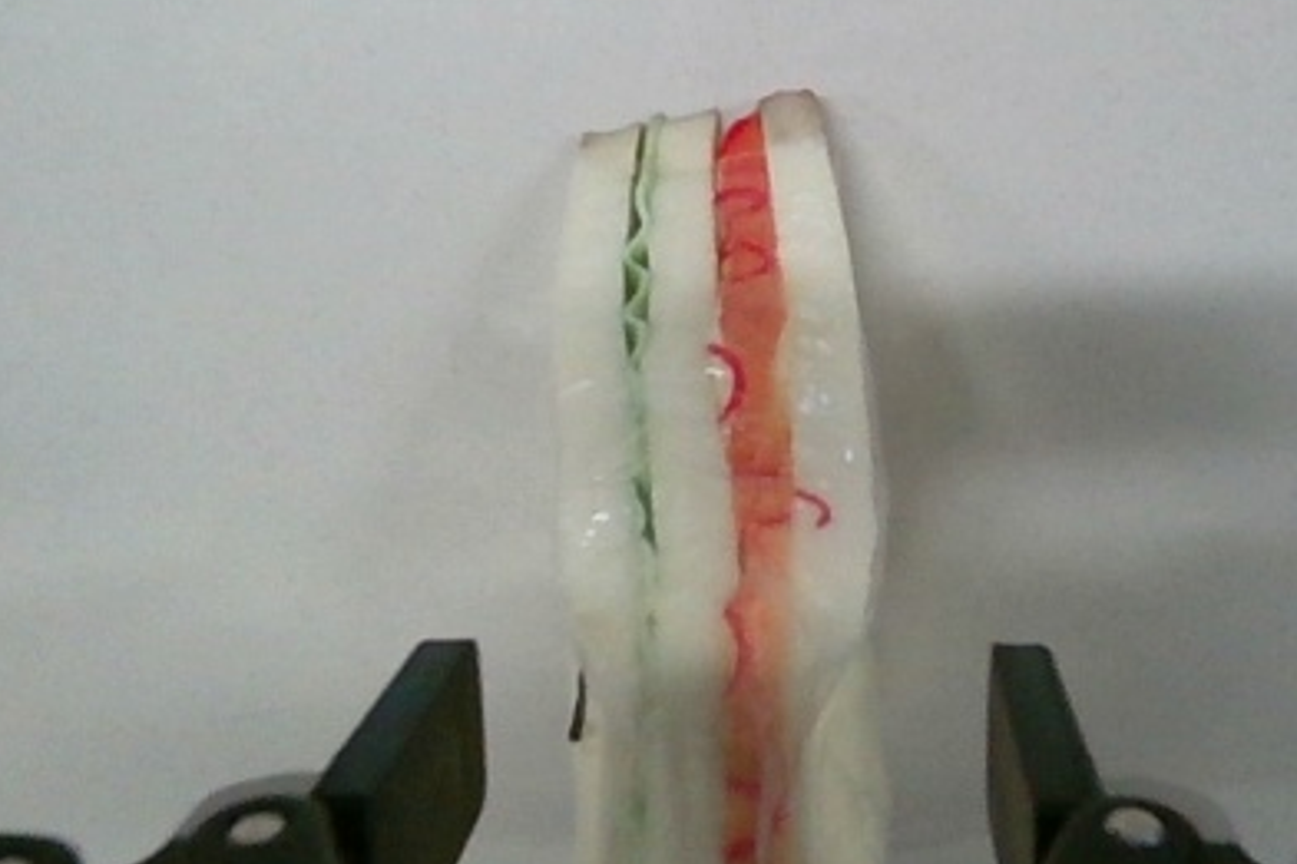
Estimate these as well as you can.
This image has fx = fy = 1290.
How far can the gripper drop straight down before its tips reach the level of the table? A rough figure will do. 92 mm
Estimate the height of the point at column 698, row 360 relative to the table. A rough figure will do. 52 mm
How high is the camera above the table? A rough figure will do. 247 mm
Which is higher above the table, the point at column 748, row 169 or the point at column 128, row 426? The point at column 748, row 169
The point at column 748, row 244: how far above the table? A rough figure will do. 37 mm
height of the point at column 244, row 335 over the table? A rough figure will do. 0 mm
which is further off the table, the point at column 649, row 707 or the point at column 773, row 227 The point at column 649, row 707
